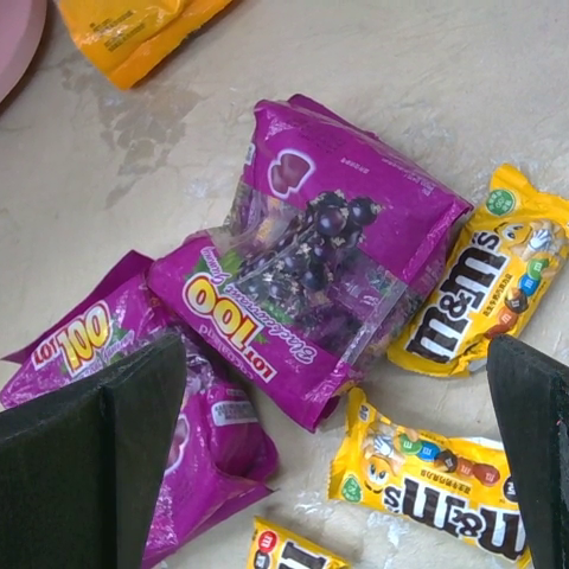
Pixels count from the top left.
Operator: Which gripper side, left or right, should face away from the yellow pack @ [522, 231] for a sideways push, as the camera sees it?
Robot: left
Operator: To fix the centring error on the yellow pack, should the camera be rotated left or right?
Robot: right
